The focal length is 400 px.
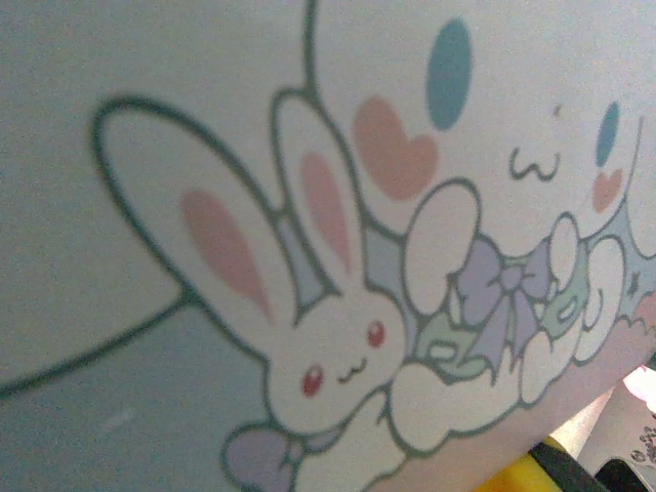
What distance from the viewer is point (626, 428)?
0.538 metres

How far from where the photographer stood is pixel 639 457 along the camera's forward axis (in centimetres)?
52.0
